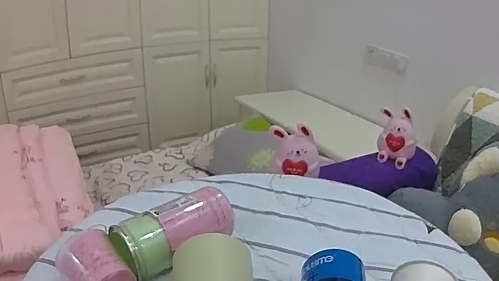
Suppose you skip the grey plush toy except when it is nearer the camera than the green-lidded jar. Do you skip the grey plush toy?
yes
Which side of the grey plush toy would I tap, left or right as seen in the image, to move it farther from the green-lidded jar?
left
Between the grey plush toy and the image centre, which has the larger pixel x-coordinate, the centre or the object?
the object
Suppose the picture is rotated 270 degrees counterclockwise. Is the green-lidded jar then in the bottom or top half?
top
